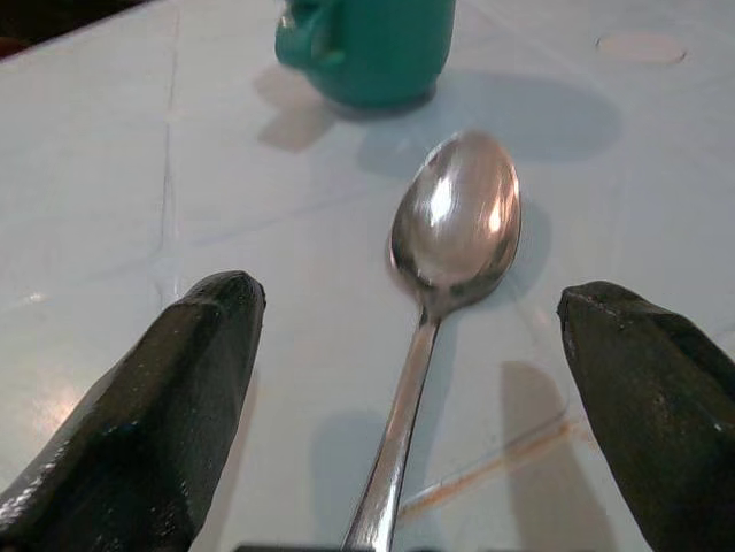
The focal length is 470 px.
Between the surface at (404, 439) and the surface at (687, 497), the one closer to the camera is the surface at (687, 497).
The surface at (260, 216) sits 17.1 centimeters from the camera.
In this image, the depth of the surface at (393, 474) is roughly 10.7 centimeters.
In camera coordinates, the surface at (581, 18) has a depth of 29.7 centimeters.
